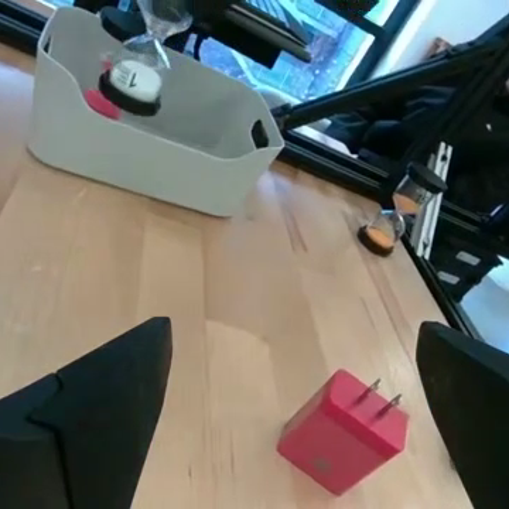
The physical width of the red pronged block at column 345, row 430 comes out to 6.2 centimeters.
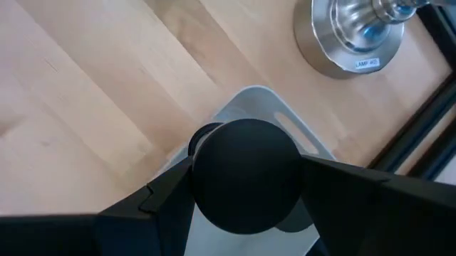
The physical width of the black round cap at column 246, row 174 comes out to 4.4 centimeters.
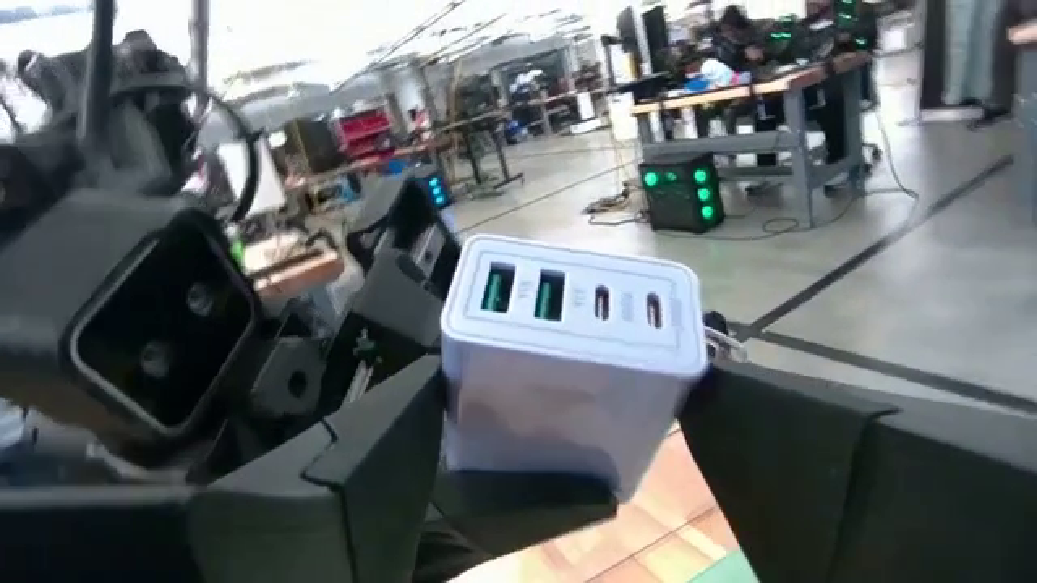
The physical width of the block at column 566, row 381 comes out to 4.3 centimeters.
